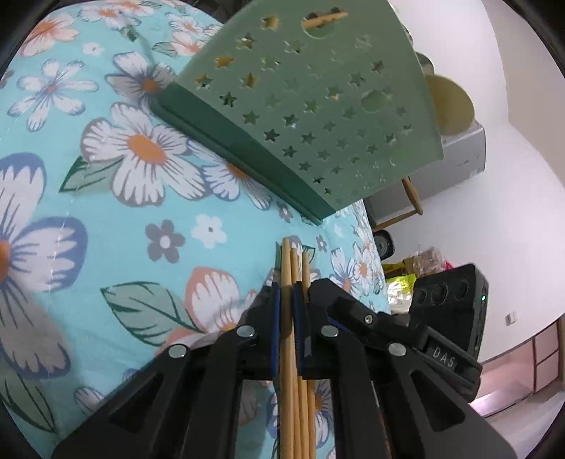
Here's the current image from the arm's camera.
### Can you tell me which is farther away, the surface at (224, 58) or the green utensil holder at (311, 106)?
green utensil holder at (311, 106)

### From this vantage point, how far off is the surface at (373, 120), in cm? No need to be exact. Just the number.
12

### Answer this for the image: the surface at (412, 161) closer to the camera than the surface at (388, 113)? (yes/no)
no

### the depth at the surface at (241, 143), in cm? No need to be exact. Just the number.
13

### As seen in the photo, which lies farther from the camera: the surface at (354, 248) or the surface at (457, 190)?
surface at (457, 190)

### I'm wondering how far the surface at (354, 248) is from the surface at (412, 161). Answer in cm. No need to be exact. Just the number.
13

